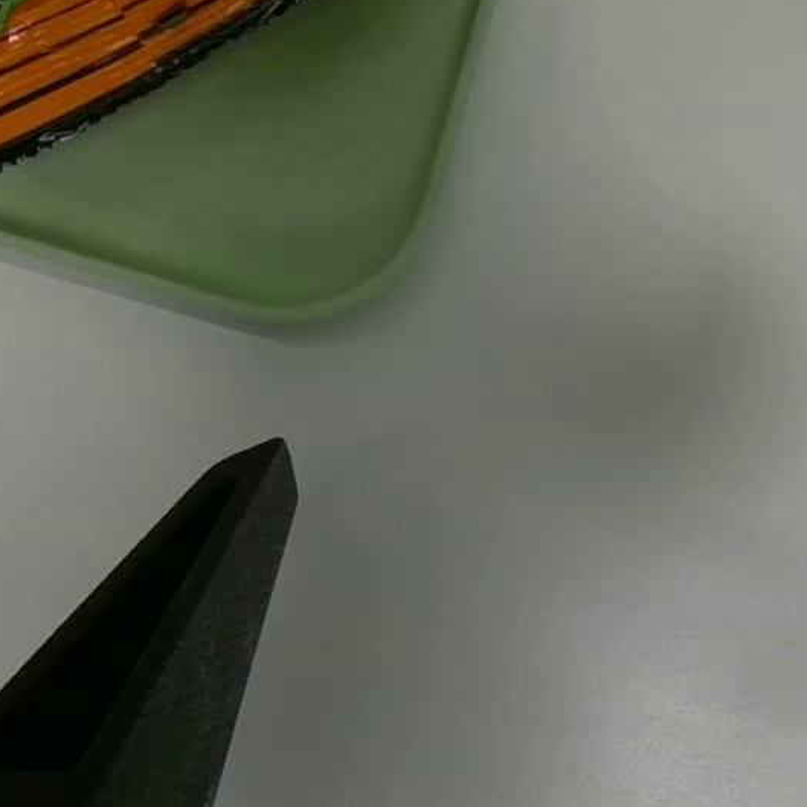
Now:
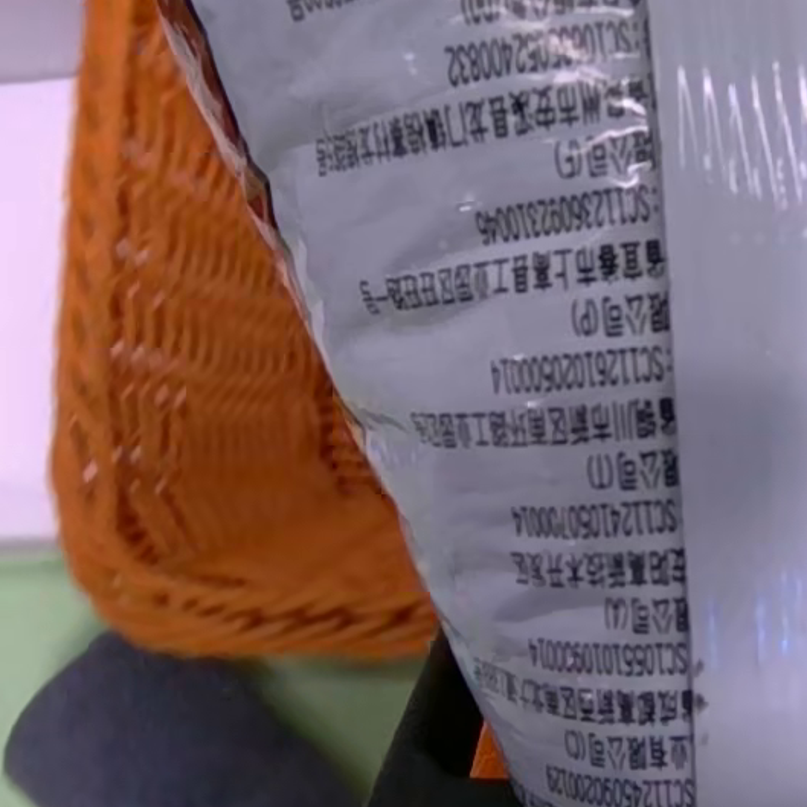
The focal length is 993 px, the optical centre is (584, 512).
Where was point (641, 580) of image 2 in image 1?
moved
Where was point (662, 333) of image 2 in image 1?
out of view
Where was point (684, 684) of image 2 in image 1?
moved
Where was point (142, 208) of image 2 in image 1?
out of view
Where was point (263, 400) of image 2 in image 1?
out of view
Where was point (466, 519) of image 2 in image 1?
moved
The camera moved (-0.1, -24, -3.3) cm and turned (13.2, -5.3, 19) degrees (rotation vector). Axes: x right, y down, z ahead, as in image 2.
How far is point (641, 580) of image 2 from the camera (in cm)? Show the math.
Same point in image 1: it moved, so can't triangulate
Depth by eye ≈ 5.8 cm
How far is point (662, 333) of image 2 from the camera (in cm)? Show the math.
Same point in image 1: out of view, so can't triangulate
Depth by eye ≈ 5.3 cm
